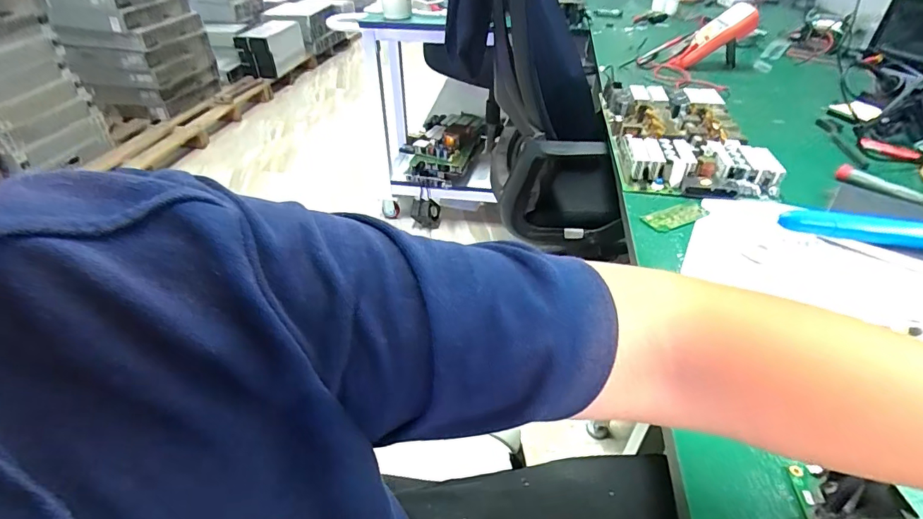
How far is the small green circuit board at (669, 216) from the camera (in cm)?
55.6
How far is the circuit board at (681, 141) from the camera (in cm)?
72.1
